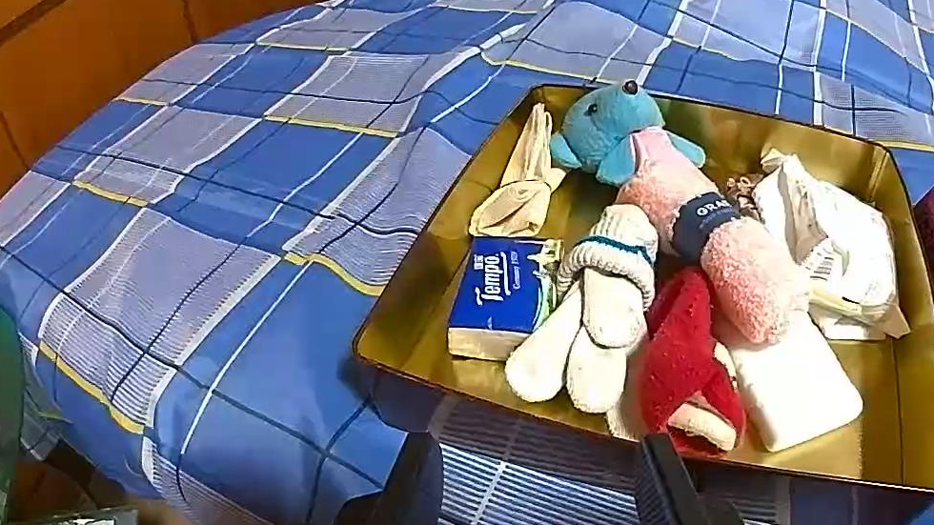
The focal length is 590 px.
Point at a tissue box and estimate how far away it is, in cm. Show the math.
Pixel: (504, 293)
Edge pixels: (457, 291), (549, 304)
Size in the image = sqrt((549 - 457)^2 + (304 - 291)^2) = 93 px
Physical size ≈ 5.0 cm
Distance = focal length * physical size / size in the image = 590 * 5.0 / 93 = 31.7 cm
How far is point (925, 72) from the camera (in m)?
0.634
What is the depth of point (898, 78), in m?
0.599
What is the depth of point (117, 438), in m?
0.303
